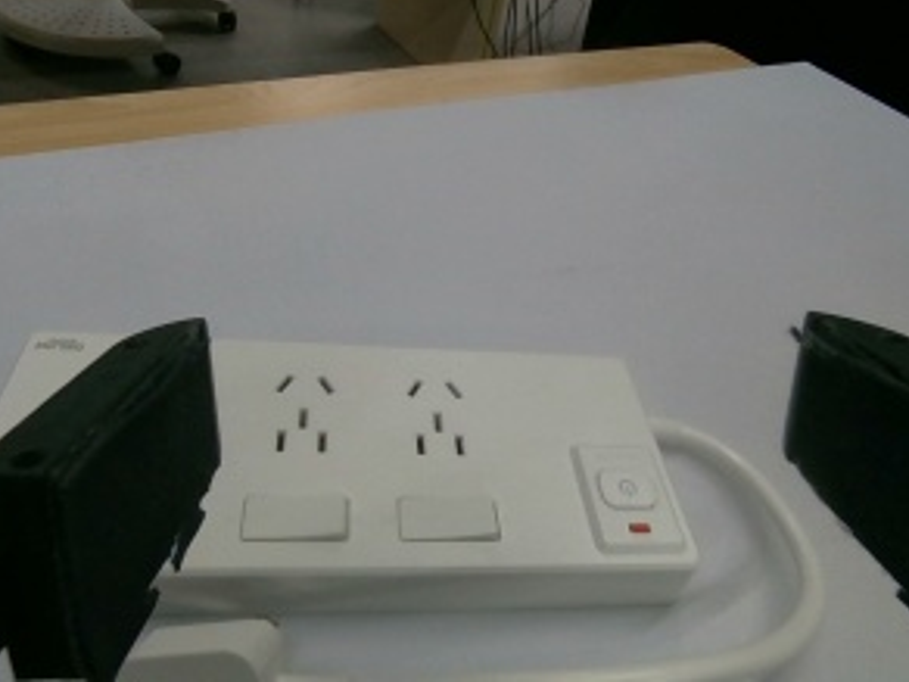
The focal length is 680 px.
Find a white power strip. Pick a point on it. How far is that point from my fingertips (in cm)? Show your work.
Where the fingertips would meet: at (487, 353), depth: about 11.4 cm
White power strip: at (440, 481), depth: about 20.9 cm
Ahead = object depth - fingertip depth = 20.9 - 11.4 = 9.5 cm
Right of the fingertips: about -0.6 cm
Down from the fingertips: about 4.6 cm
Total distance = sqrt(ahead^2 + right^2 + down^2) = sqrt(9.5^2 + (-0.6)^2 + 4.6^2) = 10.6 cm
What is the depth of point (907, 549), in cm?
7.4
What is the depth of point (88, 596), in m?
0.064
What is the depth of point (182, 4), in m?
1.832
